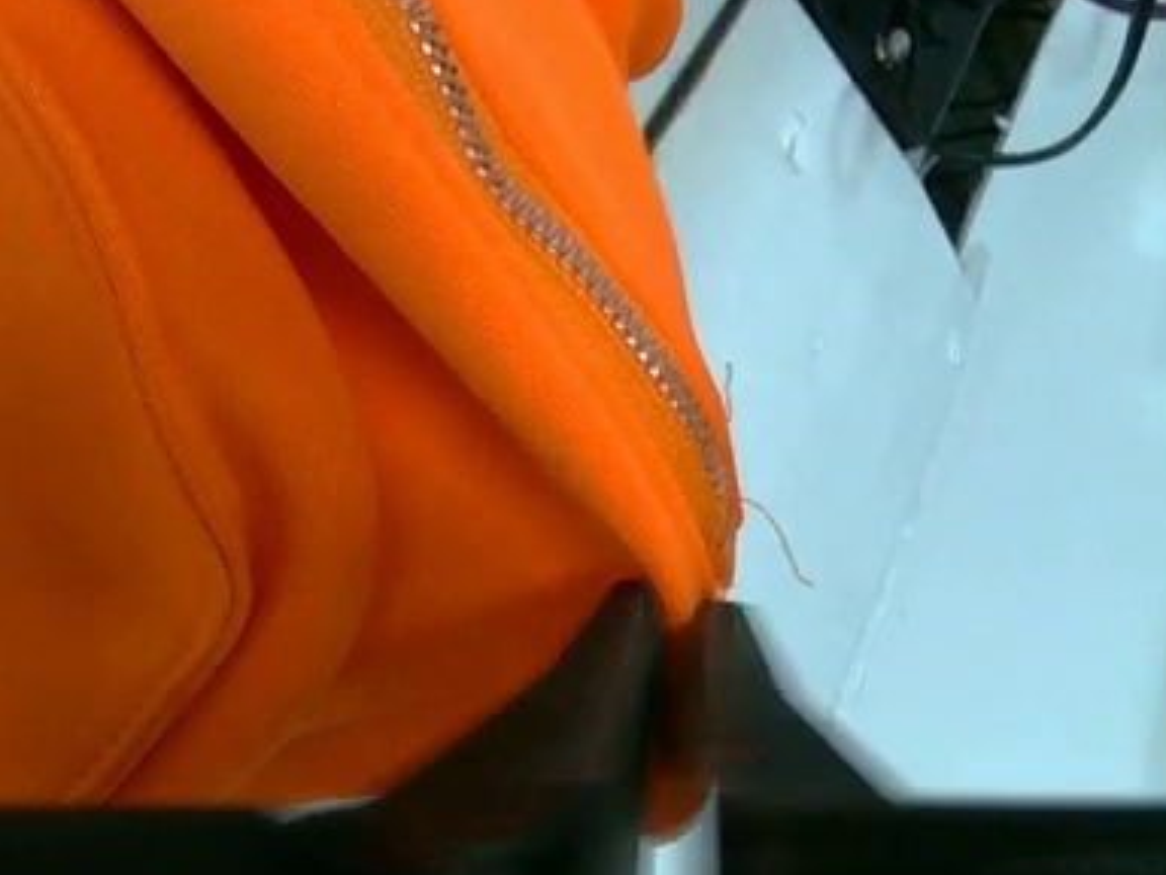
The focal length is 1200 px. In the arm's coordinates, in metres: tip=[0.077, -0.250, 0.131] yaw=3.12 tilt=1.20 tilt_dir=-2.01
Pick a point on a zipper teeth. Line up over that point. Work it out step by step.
Zipper teeth: at (675, 381)
Going straight down, the gripper lands at: (240, 620)
Offset right in the image ≈ -0.007 m (measured in the arm's xy plane; from this camera angle, the point appears right of the landing spot)
Offset up in the image ≈ 0.028 m
Image right, in the arm's axes = (cos(yaw), sin(yaw)) = (cos(3.12), sin(3.12)) = (-1.000, 0.022)
Image up, in the arm's axes = (-sin(yaw), cos(yaw)) = (-0.022, -1.000)
Move = offset right × image right + offset up × image up = -0.007 × (-1.000, 0.022) + 0.028 × (-0.022, -1.000) = (0.006, -0.028) m
New position = tip + move = (0.077, -0.250) + (0.006, -0.028) = (0.083, -0.278) m
Distance to move = √(0.006² + (-0.028)²) = 0.029 m
Already lined up (within 0.02 m)? 0.029 ≥ 0.02, so no
